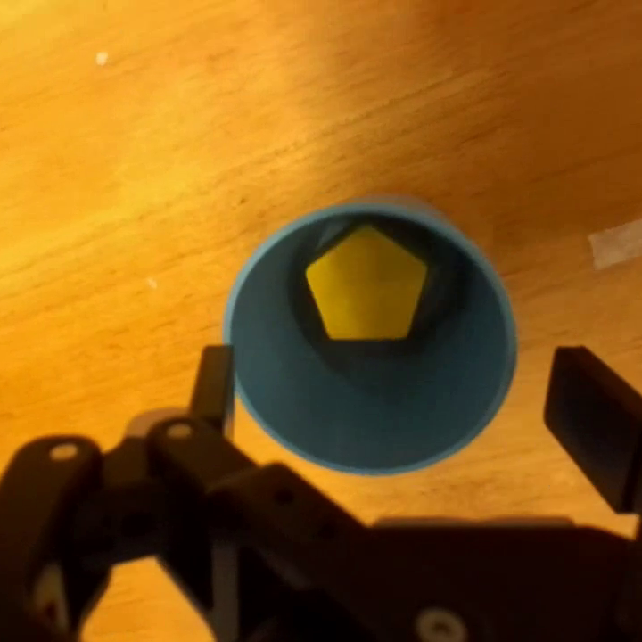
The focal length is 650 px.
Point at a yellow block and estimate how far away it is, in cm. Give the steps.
Position in the image: (366, 284)
Endpoints: (366, 226), (366, 339)
Size in pixels = 339 - 226 = 113 px
Actual size ≈ 4.1 cm
Depth = focal length × actual size / size in pixels = 650 × 4.1 / 113 = 23.6 cm
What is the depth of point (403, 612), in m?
0.070
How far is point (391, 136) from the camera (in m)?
0.232
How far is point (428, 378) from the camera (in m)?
0.215
